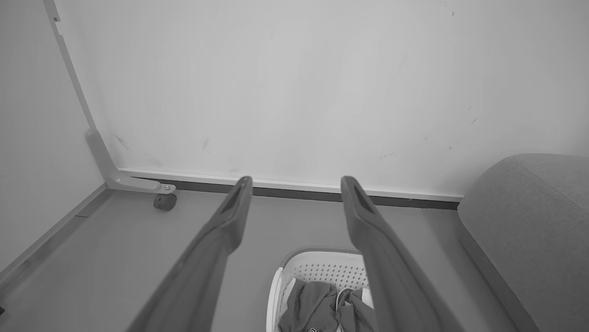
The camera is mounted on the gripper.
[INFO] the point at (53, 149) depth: 500mm.
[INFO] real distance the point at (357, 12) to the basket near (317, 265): 581mm.
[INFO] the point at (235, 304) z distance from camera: 507mm.
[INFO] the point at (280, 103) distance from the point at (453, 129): 519mm.
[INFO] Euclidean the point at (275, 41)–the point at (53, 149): 587mm.
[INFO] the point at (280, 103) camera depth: 617mm.
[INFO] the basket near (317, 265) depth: 500mm.
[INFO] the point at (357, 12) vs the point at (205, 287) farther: The point at (357, 12).
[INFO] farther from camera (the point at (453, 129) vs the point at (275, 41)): The point at (453, 129).
